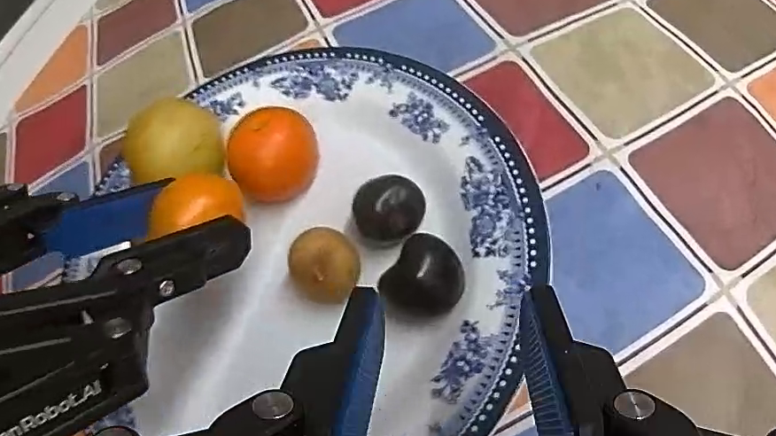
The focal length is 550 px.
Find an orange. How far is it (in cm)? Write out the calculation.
Position in the image: (273, 151)
Edges: (272, 106), (272, 201)
Span in pixels = 201 - 106 = 95 px
Real span ≈ 3.9 cm
Distance = focal length × real span / span in pixels = 550 × 3.9 / 95 = 22.6 cm
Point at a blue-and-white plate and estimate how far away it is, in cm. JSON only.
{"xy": [223, 343], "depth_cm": 19.3}
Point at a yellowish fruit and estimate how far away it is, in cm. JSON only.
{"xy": [169, 139], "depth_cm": 20.5}
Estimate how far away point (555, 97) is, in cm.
24.5
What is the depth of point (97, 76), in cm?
30.8
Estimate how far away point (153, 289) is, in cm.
12.4
